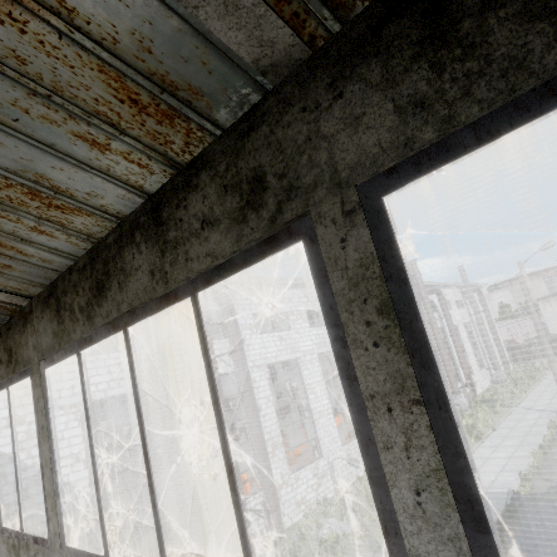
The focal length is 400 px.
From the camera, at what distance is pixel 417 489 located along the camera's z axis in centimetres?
128

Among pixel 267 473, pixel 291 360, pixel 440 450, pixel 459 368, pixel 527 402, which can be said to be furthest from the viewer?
pixel 459 368

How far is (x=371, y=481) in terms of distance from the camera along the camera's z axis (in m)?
1.38

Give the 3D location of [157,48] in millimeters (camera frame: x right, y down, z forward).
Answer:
(-464, -872, 1512)

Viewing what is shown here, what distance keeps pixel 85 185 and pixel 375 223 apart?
5.36ft

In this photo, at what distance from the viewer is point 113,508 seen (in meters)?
24.9

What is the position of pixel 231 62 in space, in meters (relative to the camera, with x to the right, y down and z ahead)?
(-0.19, -0.85, 1.59)

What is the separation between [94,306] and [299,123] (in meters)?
1.90

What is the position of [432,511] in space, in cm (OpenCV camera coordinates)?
(47, 71, 125)

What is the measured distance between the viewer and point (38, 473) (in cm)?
1088

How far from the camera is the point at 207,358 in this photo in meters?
1.93

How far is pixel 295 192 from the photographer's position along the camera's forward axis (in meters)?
1.60

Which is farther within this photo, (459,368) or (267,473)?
(459,368)

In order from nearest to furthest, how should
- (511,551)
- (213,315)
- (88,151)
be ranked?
(88,151)
(511,551)
(213,315)

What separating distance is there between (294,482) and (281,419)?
2069 cm

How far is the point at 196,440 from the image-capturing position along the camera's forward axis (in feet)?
49.6

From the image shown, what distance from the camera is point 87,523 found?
11.4m

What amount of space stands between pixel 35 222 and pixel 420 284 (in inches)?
1392

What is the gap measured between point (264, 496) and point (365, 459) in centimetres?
1618

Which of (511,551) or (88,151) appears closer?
(88,151)

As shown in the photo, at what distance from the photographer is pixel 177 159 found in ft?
6.70

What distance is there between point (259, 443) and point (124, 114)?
15858 millimetres

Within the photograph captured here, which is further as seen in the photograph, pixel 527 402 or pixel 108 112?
pixel 527 402
